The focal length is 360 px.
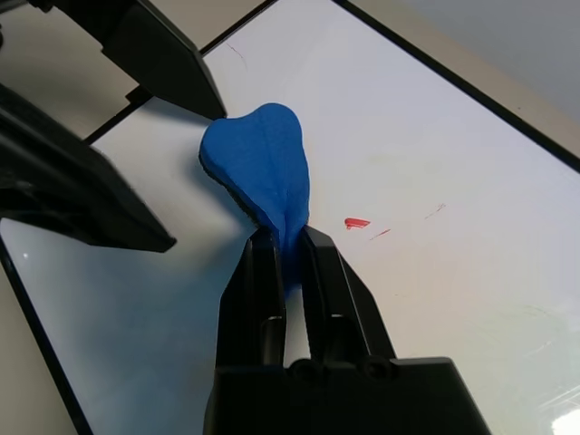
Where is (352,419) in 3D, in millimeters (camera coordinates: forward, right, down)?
(62, 12, 35)

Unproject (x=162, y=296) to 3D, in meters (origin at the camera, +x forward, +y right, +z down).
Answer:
(0.179, -0.062, 0.040)

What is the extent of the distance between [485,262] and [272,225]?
4.24 inches

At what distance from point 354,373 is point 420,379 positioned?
0.013 metres

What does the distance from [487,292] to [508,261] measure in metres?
0.019

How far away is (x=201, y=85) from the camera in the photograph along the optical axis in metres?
0.191

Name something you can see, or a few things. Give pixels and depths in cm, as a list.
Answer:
- eraser (258, 163): 15.0 cm

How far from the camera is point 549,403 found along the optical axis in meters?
0.146

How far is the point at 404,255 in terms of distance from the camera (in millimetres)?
175

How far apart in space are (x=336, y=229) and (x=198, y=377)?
0.097 meters

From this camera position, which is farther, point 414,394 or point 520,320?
point 520,320

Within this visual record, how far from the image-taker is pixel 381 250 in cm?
17.7

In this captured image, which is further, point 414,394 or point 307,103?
point 307,103

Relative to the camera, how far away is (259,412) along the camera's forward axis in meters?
0.062

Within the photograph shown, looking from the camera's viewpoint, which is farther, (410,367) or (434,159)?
(434,159)

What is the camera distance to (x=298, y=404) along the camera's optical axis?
0.064 metres

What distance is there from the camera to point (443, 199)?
184mm

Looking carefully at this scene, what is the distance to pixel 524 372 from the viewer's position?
151 millimetres
